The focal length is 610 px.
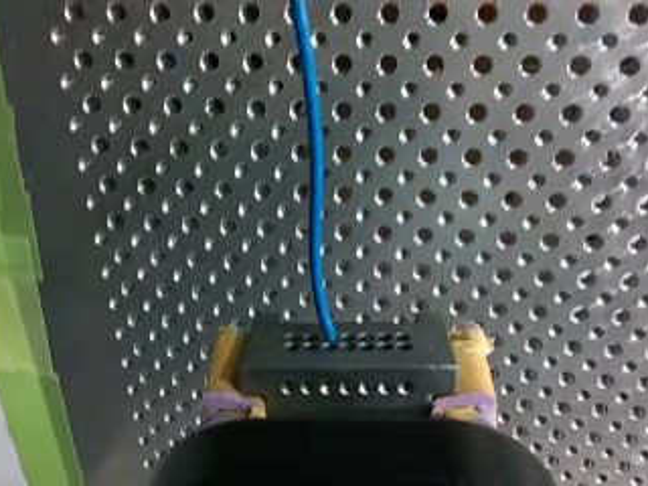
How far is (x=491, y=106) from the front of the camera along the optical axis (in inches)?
10.52

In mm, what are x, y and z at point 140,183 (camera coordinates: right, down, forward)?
(-92, -30, 310)

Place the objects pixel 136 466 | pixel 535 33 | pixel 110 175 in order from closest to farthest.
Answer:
pixel 535 33 → pixel 110 175 → pixel 136 466

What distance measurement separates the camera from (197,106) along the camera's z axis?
286 mm

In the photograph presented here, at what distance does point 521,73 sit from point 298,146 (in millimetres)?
105

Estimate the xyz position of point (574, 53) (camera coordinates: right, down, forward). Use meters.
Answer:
(0.104, -0.078, 0.253)

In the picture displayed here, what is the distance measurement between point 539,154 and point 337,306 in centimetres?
12.8

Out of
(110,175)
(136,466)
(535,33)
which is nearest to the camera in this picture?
(535,33)

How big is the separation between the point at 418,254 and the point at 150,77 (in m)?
0.151

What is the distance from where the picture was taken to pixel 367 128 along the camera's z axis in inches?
11.11

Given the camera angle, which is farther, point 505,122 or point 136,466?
point 136,466

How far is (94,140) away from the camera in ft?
0.991

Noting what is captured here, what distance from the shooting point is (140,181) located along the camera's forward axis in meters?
0.308

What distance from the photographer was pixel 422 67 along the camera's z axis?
265 mm

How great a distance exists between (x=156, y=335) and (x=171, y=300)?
0.030 metres

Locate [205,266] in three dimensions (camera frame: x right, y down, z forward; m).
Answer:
(-0.063, 0.012, 0.326)

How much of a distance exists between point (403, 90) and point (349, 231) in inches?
2.99

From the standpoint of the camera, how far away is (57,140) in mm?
305

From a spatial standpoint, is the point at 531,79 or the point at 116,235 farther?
the point at 116,235

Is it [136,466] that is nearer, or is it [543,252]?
[543,252]

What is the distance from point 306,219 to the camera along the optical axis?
30.5 cm

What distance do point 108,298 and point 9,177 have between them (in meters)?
0.080

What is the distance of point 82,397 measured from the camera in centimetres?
38.0
